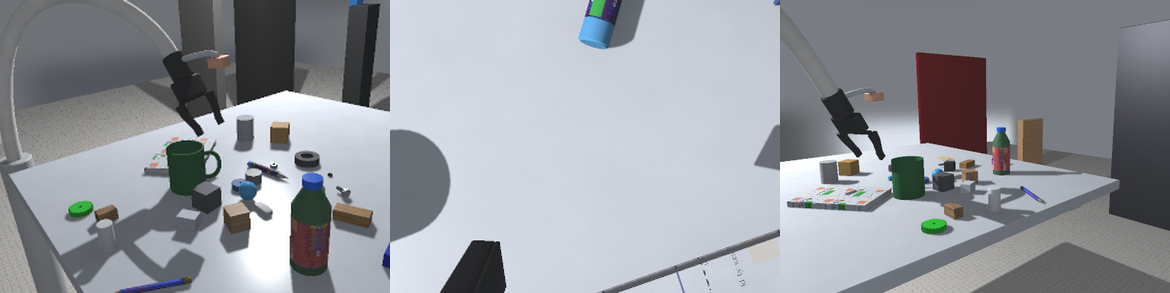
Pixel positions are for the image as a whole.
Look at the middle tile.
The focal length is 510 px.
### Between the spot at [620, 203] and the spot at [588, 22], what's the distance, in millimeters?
Estimated: 89mm.

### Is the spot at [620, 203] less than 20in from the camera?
yes

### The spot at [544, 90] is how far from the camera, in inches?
The spot at [544, 90] sits about 10.1in away.

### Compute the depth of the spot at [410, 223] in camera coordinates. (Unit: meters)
Around 0.262m.

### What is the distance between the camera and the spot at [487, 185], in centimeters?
Somewhere near 25.8cm.

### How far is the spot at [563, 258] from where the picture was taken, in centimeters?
Its depth is about 25.3cm.

